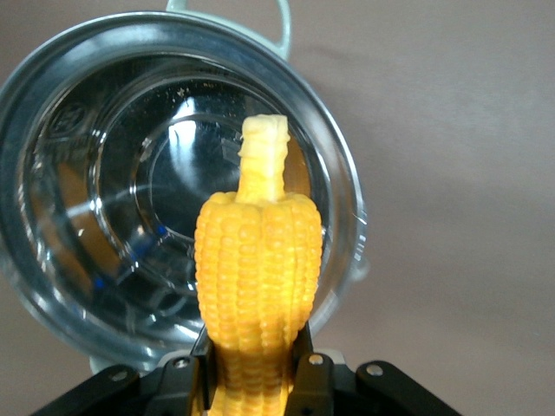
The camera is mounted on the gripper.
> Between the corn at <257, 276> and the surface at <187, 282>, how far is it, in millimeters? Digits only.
209
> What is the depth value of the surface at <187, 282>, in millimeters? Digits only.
312
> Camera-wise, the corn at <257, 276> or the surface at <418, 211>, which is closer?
corn at <257, 276>
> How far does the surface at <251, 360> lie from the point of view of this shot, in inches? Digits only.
5.1
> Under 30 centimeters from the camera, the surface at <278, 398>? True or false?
True.
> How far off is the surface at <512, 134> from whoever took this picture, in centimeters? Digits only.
30.5
